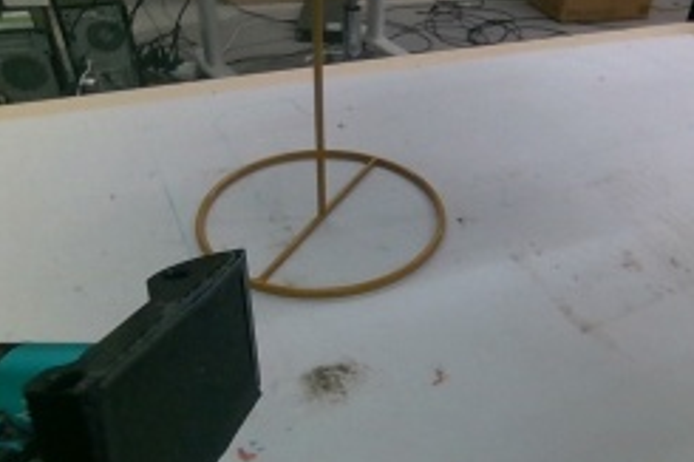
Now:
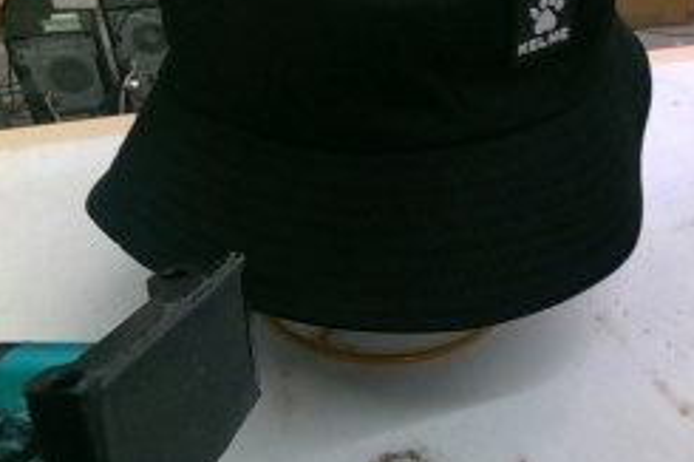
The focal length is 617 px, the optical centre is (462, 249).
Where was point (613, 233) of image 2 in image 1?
moved
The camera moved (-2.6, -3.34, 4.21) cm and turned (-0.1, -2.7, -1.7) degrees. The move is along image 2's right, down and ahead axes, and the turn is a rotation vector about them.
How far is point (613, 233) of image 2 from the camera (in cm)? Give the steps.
Match in image 1: it moved, so can't triangulate
Estimated depth ~ 25.2 cm
